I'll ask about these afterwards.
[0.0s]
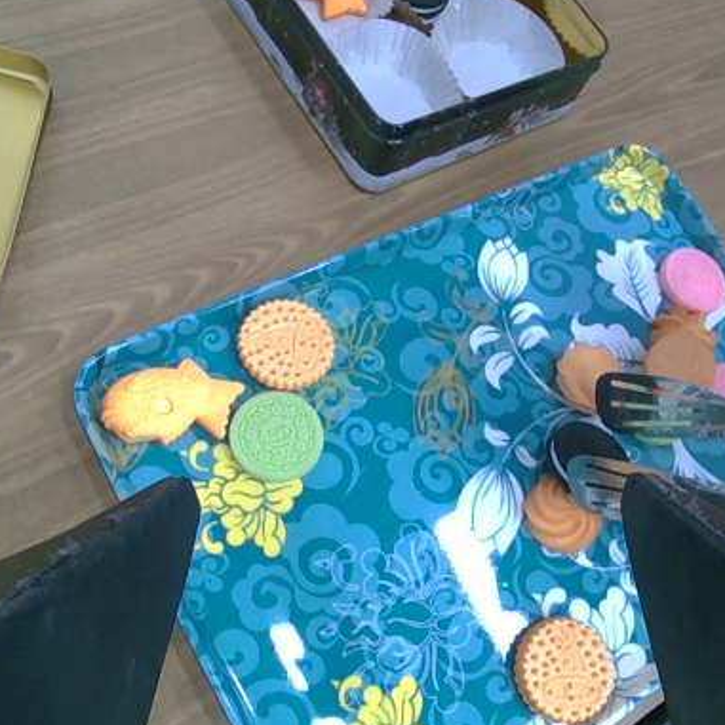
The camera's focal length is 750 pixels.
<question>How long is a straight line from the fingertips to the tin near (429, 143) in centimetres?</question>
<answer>~29.5cm</answer>
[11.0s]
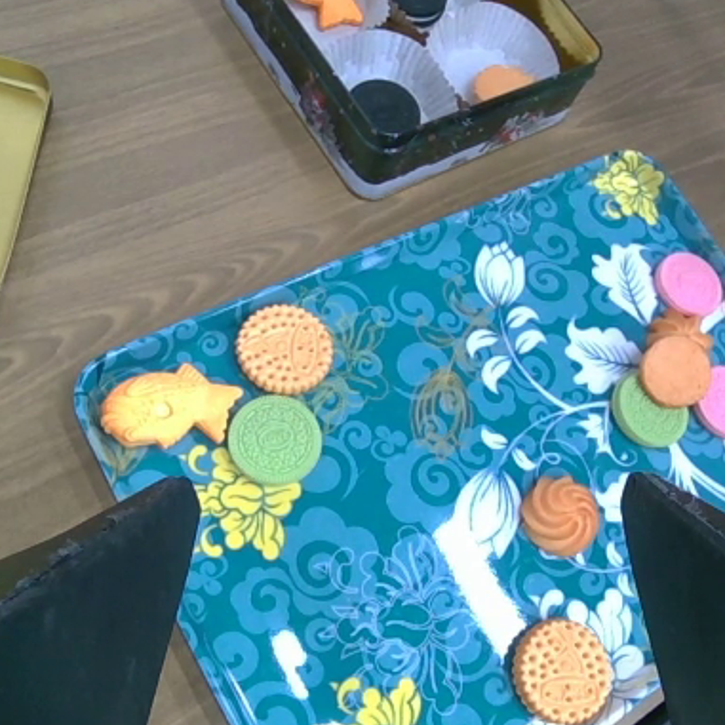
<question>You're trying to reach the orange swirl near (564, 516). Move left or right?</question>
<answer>right</answer>
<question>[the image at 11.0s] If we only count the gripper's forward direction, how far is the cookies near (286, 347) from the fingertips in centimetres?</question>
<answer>~17.5cm</answer>
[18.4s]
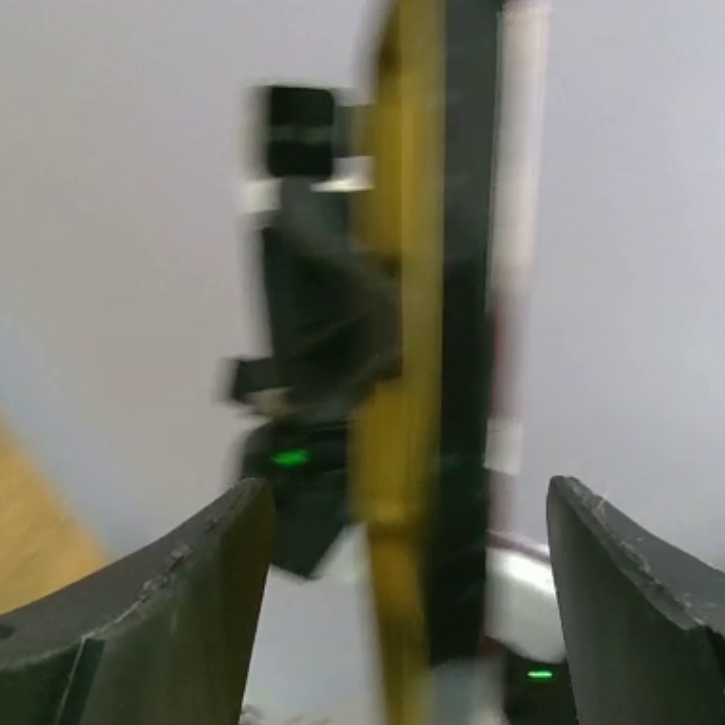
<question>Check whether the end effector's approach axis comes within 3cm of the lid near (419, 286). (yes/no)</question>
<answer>no</answer>
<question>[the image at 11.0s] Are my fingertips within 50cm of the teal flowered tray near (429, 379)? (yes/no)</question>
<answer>yes</answer>
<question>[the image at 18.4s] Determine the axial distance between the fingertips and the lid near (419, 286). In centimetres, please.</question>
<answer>~0.6cm</answer>
